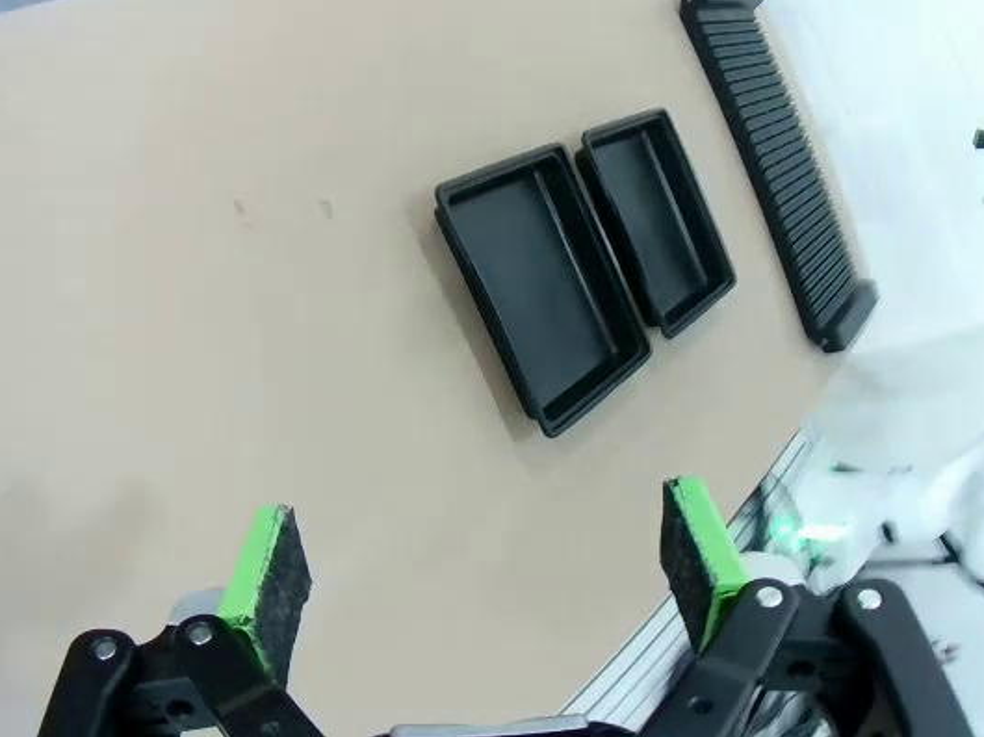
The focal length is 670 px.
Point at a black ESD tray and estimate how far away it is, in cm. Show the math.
Location: (520, 229)
Endpoints: (492, 165), (596, 404)
Size in the image = sqrt((596 - 492)^2 + (404 - 165)^2) = 261 px
Real size ≈ 18.9 cm
Distance from the camera = focal length * real size / size in the image = 670 * 18.9 / 261 = 48.5 cm
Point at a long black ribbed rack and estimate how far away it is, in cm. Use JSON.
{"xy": [717, 10], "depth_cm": 75.5}
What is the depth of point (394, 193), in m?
0.450
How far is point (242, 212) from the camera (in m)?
0.380
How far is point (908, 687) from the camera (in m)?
0.070
